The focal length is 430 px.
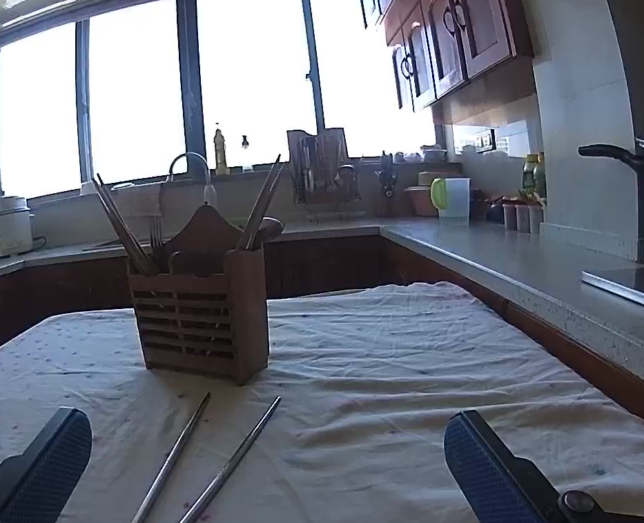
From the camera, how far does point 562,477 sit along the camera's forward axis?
0.225 m

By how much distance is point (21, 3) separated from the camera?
172.4cm

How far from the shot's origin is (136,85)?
6.779ft

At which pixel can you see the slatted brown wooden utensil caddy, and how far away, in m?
(199,321), 0.426 m

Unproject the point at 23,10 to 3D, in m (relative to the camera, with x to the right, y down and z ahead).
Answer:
(-1.761, -1.623, 1.808)

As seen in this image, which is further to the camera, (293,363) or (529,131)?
(529,131)

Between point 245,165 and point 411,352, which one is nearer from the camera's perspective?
point 411,352

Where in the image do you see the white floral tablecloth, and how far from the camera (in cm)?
[394,402], 36.2 cm

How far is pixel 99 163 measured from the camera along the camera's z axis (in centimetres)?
211.1

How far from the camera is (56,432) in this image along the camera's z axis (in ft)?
0.252

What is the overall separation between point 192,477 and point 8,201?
79.69 inches

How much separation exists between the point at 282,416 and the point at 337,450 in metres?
0.074

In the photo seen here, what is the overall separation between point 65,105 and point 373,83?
174.7cm

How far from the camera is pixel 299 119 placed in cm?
215.0

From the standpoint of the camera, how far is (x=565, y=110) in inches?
31.59

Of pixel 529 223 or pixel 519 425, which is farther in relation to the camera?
pixel 529 223

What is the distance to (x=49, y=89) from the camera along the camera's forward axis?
1994mm

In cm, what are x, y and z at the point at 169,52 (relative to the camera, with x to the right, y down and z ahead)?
(-80.5, -117.8, 205.2)

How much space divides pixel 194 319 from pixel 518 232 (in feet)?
3.246
